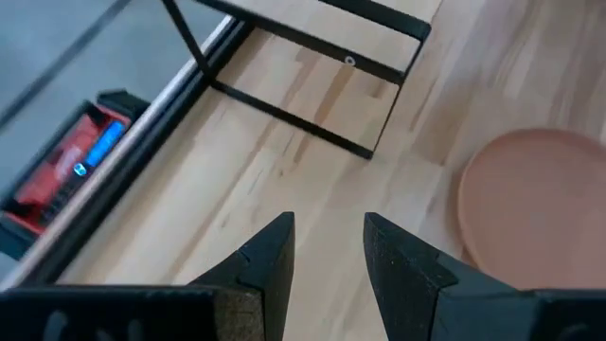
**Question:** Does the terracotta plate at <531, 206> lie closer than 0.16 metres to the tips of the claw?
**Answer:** no

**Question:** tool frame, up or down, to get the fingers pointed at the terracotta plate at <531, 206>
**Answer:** down

